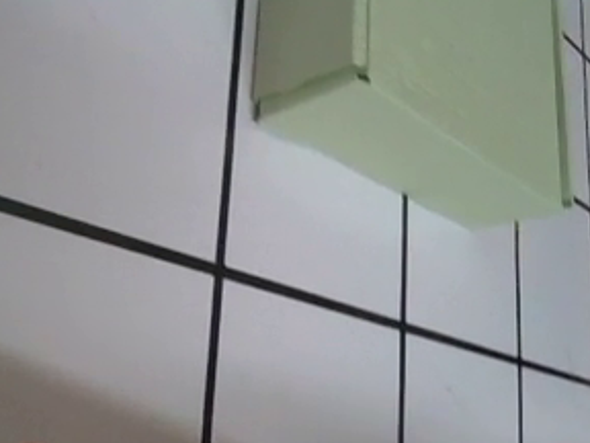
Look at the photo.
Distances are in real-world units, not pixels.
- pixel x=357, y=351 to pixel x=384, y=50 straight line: 10.4 centimeters
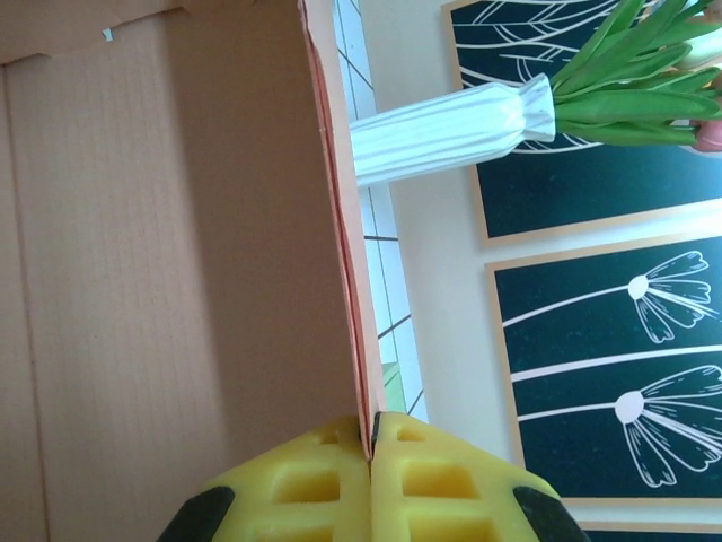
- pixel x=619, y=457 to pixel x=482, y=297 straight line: 26.2 centimeters
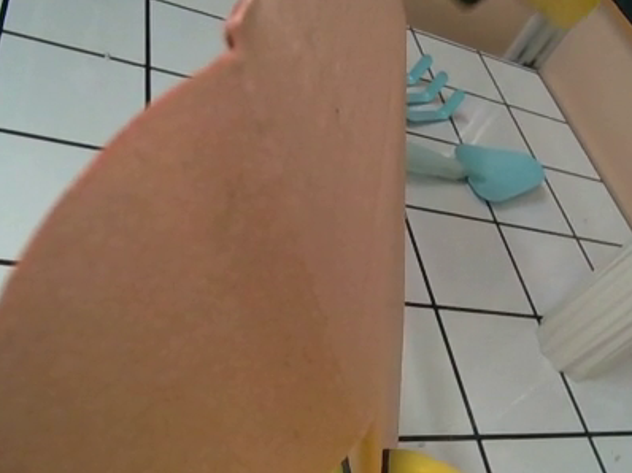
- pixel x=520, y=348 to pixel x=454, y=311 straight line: 5.8 centimeters
